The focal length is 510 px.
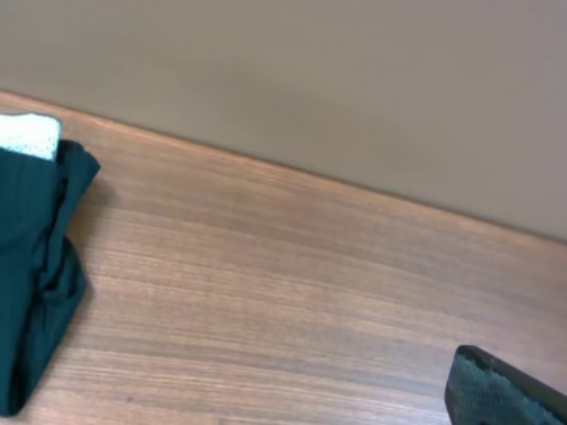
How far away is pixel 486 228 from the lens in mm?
686

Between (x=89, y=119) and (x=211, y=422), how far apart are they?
0.329m

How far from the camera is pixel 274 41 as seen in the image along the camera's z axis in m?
0.422

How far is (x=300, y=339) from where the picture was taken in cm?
51.0

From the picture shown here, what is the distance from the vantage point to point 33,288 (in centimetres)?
38.7

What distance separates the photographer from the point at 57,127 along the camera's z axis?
43.9 cm

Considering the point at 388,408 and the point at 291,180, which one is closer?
the point at 388,408

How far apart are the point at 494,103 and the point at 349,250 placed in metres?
0.207

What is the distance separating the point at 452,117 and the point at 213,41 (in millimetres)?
240

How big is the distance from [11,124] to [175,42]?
0.171m

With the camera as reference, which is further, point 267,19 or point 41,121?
point 41,121

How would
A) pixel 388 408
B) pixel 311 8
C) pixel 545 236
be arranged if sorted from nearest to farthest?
1. pixel 311 8
2. pixel 388 408
3. pixel 545 236

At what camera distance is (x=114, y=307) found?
44.8 centimetres

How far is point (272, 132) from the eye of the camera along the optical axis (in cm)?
54.1

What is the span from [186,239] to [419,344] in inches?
10.58

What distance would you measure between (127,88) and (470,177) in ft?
1.276

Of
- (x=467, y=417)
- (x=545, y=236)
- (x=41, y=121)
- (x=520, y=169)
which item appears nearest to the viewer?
(x=467, y=417)

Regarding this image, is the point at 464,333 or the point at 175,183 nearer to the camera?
the point at 175,183

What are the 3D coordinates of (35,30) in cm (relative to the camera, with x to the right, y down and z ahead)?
(-21.9, -16.1, 41.5)

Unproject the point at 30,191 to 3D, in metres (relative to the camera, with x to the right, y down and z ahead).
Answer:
(-0.214, -0.017, 0.402)

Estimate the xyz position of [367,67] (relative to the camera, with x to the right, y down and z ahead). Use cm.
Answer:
(7.1, -12.5, 45.0)

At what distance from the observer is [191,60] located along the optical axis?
44.5 centimetres

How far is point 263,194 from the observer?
0.571m
